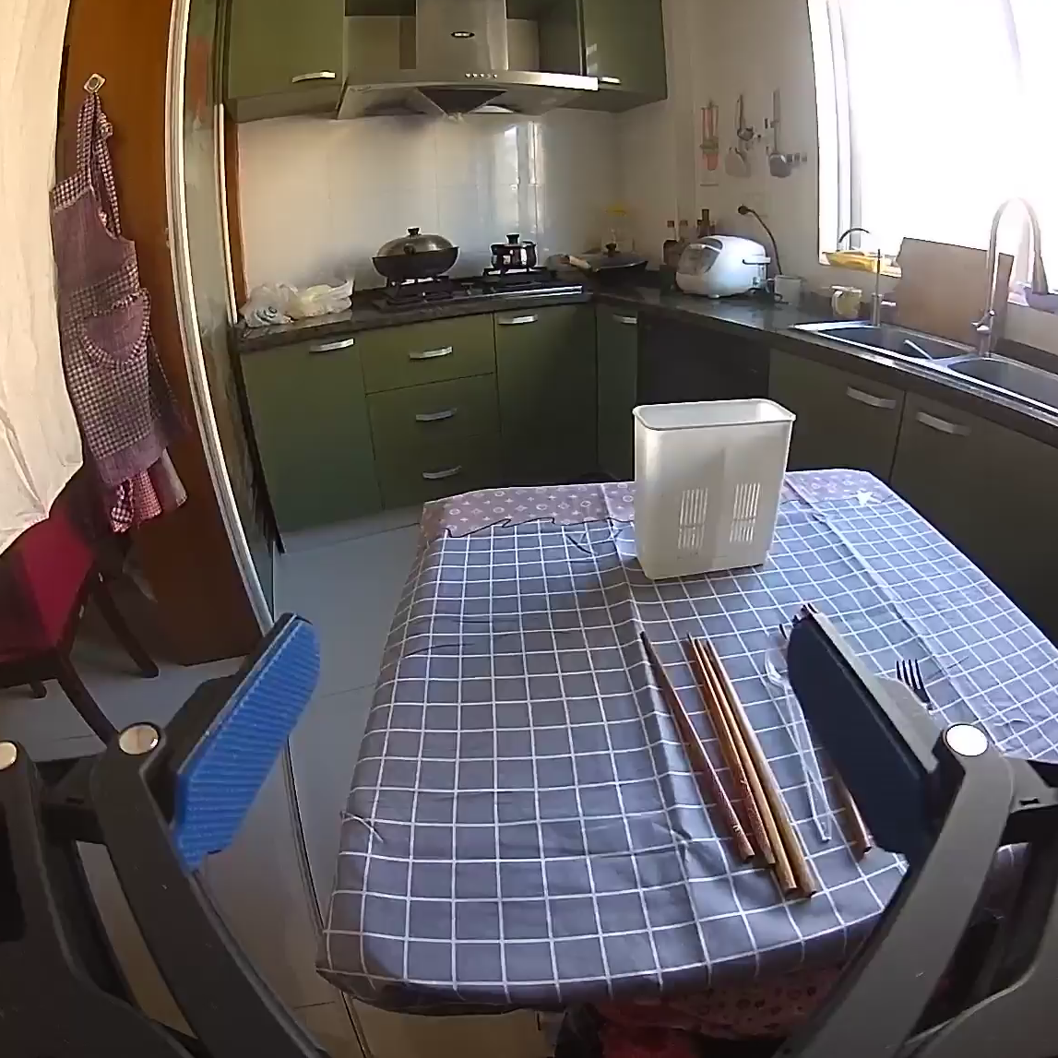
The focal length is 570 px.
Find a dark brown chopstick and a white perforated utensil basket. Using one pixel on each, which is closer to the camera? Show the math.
Dark brown chopstick: at (676, 706), depth ≈ 37.5 cm
White perforated utensil basket: at (712, 460), depth ≈ 48.0 cm
Compare the depths: 37.5 < 48.0
Answer: dark brown chopstick
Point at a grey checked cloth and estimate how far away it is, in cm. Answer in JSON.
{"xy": [533, 848], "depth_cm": 27.7}
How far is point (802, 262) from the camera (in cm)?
173.5
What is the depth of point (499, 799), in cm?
31.2
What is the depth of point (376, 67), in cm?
179.2
